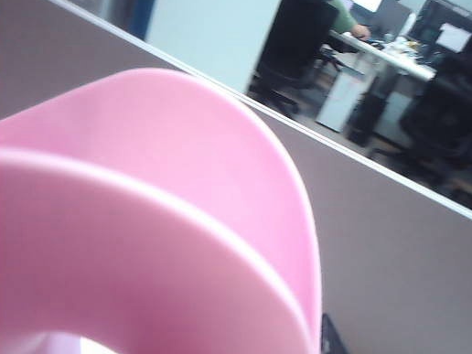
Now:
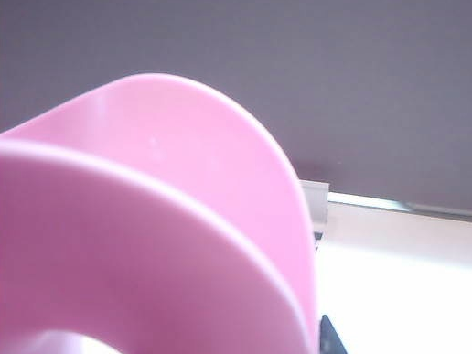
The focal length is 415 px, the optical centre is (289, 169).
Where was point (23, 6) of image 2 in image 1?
[3, 48]
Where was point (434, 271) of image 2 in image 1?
out of view
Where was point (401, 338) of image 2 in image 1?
out of view
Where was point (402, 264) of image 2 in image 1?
out of view
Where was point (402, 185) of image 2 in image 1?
hidden
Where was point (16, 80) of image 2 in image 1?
out of view
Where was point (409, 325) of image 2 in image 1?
out of view
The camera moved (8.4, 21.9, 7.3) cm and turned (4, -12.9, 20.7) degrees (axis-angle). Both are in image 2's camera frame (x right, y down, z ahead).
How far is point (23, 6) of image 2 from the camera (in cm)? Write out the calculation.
In image 1: (3, 48)
Lens distortion: small
With the camera's turn undone = (3, 48) rotated by (-4, 12.9, -20.7) degrees = (109, 170)
Disparity in y = 170 - 6 = 164 px
Pixels from centre = 170 - 169 = 1 px
Depth = (focal length * move down - pixels from centre * move ahead) / disparity = (415 * 21.9 - 1 * 7.3) / 164 = (9088.5 - 7.3) / 164 = 9081.2 / 164 = 55.4 cm
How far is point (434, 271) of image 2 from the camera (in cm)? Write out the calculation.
In image 1: out of view, so can't triangulate
Depth ~ 48.0 cm
